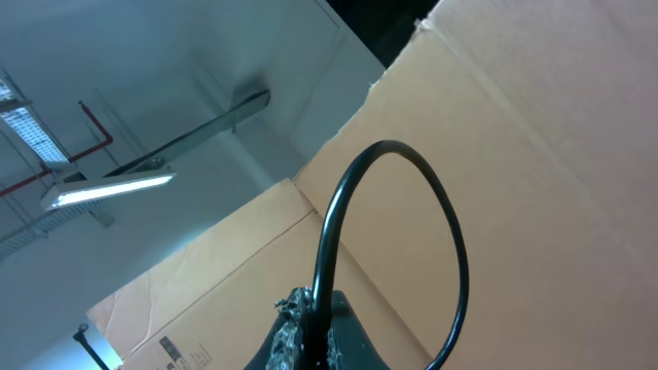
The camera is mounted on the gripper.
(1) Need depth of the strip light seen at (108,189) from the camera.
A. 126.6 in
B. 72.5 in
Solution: A
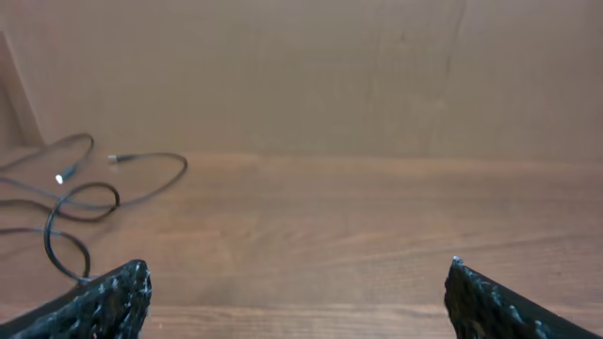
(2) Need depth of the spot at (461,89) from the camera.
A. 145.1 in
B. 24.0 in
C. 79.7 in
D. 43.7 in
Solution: B
